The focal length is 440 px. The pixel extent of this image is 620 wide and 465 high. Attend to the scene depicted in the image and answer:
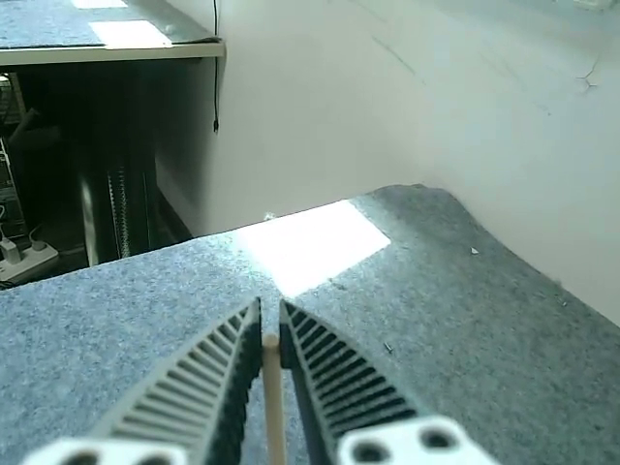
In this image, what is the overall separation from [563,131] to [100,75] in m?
0.883

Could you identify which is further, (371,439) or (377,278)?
(377,278)

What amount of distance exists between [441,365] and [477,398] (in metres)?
0.034

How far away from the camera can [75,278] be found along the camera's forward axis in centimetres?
36.8

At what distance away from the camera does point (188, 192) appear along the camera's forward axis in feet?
4.509

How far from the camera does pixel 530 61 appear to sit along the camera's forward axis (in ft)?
1.410

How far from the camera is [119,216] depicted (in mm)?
1168

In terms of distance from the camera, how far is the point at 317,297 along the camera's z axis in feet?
1.256

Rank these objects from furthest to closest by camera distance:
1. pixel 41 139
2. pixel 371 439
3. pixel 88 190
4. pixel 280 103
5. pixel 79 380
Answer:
pixel 41 139, pixel 88 190, pixel 280 103, pixel 79 380, pixel 371 439

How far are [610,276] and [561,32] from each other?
0.231m

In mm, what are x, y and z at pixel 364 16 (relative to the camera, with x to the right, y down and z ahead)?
(77, -296, 597)

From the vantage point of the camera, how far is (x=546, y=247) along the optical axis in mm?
456

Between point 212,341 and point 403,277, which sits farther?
point 403,277

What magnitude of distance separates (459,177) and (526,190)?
84 mm

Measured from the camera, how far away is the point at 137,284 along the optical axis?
371mm

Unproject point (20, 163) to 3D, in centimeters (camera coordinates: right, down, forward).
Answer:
(-105.6, -26.2, 161.1)

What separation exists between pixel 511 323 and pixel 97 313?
34.8 centimetres

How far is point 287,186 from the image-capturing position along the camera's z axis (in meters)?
0.868

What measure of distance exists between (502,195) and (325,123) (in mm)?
332

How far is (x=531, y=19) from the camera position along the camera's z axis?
420 mm

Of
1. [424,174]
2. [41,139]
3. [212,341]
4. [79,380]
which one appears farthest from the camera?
[41,139]

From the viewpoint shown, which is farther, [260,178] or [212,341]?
[260,178]

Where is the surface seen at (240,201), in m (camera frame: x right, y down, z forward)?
(-0.165, -0.080, 1.069)
